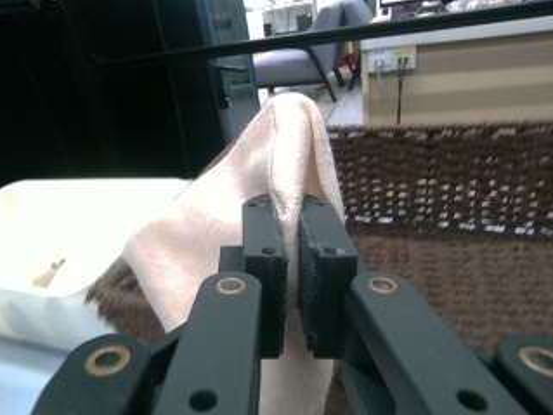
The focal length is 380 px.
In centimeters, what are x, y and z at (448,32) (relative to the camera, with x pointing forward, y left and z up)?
(136.2, -60.5, 62.0)

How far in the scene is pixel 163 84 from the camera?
1.41 m

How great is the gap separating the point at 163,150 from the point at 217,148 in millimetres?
227

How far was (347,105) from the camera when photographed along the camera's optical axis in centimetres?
301.7

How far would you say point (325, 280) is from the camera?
0.07 metres

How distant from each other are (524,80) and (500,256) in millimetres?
1316

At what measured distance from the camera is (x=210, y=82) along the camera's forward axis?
1.45 meters

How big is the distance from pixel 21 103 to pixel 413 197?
1373 mm

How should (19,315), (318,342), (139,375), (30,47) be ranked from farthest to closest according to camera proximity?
(30,47), (19,315), (318,342), (139,375)

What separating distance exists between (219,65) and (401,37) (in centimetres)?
71.4

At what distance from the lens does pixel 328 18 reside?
304.5 centimetres

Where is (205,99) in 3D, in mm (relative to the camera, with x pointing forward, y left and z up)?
(1482, 285, 428)

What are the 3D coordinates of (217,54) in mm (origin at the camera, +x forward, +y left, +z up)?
(1269, 202, 520)

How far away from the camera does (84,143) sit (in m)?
1.49

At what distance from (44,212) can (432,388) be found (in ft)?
1.88

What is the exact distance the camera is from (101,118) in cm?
147.6

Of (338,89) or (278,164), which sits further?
(338,89)

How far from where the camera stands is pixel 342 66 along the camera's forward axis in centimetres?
345.9

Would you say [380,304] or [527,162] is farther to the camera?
[527,162]

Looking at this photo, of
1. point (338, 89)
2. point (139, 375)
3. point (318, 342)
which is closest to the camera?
point (139, 375)

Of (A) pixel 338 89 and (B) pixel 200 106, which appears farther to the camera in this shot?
(A) pixel 338 89

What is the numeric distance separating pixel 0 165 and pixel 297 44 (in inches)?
41.12

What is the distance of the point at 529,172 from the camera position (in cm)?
34.8
